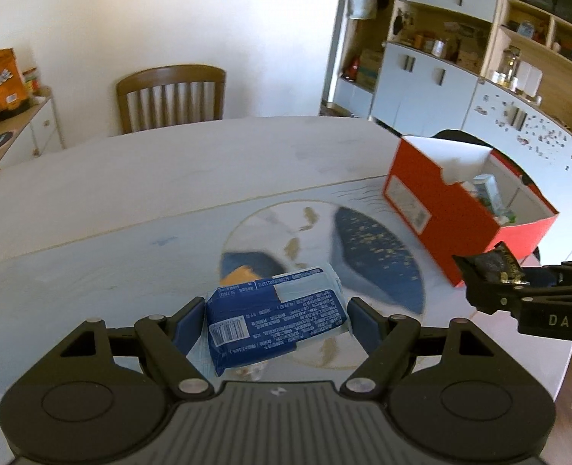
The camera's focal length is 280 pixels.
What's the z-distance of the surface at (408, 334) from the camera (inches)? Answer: About 3.4 in
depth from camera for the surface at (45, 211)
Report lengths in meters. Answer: About 0.326 m
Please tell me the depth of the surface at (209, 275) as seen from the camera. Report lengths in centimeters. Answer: About 29.9 cm
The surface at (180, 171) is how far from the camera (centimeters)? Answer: About 43.6 cm
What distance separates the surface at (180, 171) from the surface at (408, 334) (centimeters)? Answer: About 43.1 cm
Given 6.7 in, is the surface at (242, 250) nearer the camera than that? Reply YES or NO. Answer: NO
